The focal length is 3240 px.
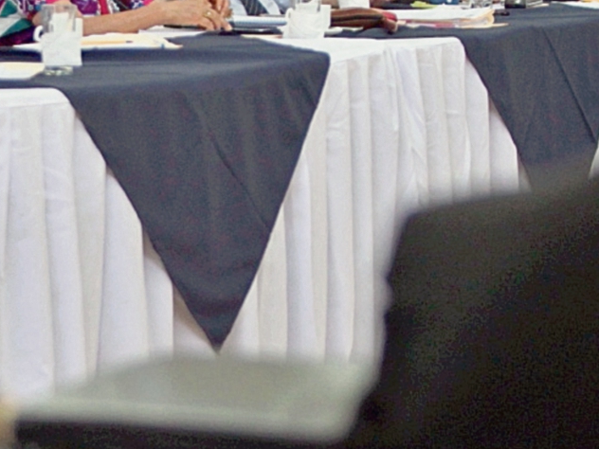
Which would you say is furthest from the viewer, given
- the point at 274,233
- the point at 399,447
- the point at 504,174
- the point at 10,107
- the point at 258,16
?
the point at 258,16

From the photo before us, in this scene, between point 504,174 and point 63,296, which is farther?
point 504,174

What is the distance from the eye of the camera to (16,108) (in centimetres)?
468

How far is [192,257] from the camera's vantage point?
5267 mm

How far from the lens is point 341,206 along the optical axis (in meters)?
6.21

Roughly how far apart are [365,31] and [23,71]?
7.45ft

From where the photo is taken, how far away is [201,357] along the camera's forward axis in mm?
1902

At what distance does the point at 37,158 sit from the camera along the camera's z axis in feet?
15.6

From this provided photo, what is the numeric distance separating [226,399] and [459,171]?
18.2 feet

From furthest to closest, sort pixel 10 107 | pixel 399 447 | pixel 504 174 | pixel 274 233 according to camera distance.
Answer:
pixel 504 174 → pixel 274 233 → pixel 10 107 → pixel 399 447

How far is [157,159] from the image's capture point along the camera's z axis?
16.6ft

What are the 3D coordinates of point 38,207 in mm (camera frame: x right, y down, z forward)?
(-386, -24, 4782)

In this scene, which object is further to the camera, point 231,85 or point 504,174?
point 504,174

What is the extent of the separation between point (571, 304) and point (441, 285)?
0.08 m

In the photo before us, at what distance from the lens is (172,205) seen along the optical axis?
5169mm

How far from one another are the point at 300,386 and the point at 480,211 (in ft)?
1.06

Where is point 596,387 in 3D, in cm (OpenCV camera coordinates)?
(12, 7, 135)

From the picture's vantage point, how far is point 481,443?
1370 millimetres

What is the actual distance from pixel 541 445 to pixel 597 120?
23.1 feet

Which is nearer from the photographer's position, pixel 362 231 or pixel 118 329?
pixel 118 329

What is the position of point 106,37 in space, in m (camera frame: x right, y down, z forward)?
(-0.39, -0.38, 6.55)

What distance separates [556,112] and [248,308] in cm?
254

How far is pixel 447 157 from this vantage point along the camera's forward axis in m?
7.05
